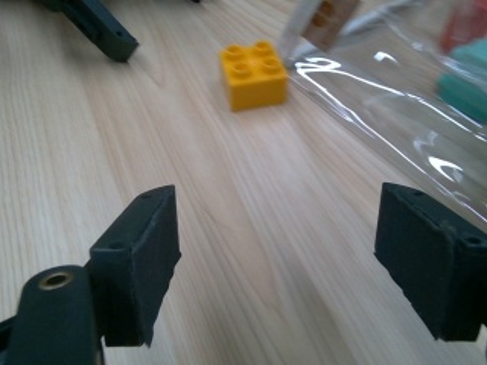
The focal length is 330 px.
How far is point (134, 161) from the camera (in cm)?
16.2
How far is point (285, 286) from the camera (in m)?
0.13
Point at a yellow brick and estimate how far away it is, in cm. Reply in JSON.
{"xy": [254, 73], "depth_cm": 17.3}
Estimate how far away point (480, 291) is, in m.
0.07
